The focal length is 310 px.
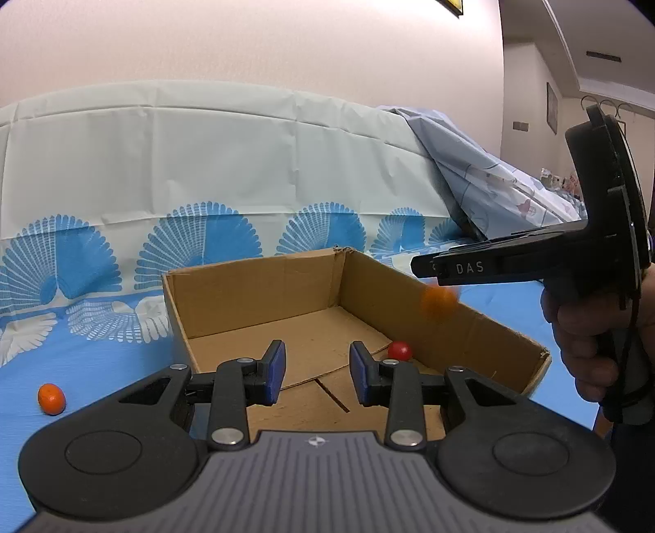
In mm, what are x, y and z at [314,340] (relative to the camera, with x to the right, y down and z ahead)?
(-6, 92, 418)

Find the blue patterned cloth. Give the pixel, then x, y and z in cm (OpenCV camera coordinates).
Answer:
(102, 349), at (-32.1, 11.1, 35.9)

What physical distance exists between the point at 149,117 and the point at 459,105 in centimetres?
142.7

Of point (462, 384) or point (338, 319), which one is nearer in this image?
point (462, 384)

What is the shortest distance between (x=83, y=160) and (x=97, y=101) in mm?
119

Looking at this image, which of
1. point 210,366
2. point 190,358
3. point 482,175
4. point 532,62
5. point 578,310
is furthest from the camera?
point 532,62

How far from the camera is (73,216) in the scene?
0.399 m

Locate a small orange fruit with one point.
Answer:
[51, 399]

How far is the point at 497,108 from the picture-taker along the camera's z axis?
1.542m

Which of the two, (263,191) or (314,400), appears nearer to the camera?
(314,400)

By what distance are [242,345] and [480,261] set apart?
32.2 centimetres

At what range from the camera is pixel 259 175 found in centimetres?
61.6

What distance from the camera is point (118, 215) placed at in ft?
1.490

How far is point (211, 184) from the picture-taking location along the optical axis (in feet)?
1.823

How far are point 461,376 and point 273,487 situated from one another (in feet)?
0.218

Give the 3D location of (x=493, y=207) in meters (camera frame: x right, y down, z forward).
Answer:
(0.595, -0.229, 0.905)

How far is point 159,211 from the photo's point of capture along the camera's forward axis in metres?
0.500

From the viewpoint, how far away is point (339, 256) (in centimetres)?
47.3

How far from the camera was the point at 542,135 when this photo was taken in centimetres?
225.0
